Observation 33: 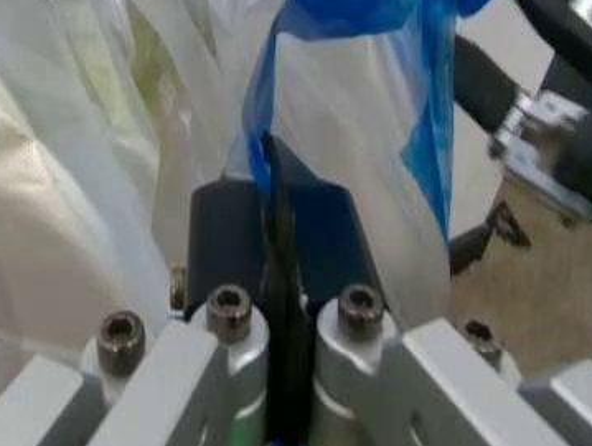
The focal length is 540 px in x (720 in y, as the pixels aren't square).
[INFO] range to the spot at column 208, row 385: 0.08 metres.
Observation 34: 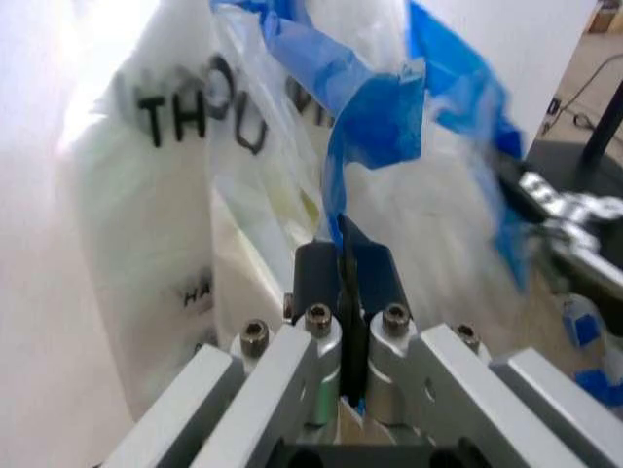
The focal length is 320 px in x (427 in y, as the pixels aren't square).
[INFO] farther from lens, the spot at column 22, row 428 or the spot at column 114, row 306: The spot at column 22, row 428.
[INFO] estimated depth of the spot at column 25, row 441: 0.37 metres.
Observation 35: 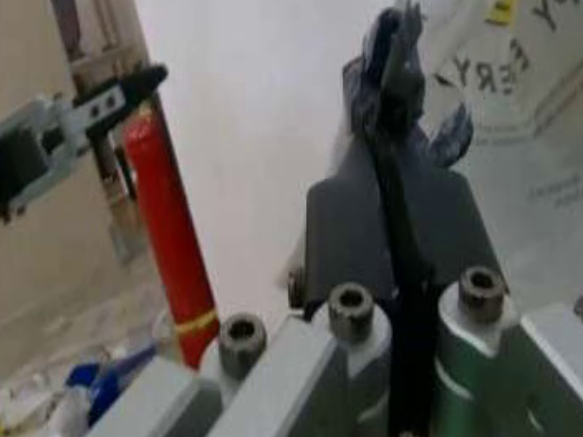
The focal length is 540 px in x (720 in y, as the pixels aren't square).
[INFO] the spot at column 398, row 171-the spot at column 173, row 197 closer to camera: The spot at column 398, row 171.
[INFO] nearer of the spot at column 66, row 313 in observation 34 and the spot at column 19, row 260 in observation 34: The spot at column 19, row 260 in observation 34.
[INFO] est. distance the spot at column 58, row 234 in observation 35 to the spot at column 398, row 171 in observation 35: 2.26 metres.
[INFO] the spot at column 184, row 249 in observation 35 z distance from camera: 1.14 metres.
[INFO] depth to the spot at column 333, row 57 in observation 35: 0.69 metres.
